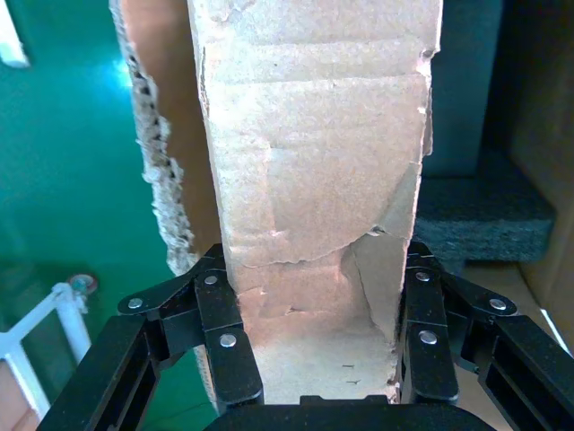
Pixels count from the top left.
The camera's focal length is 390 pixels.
The extra depth of pixel (125, 203) over pixel (311, 179) is 95.7 centimetres.
The camera is separated from the small cardboard box at (315, 180) by 10.3 centimetres.
For pixel (319, 114) versus pixel (281, 287), the deeper object is pixel (281, 287).
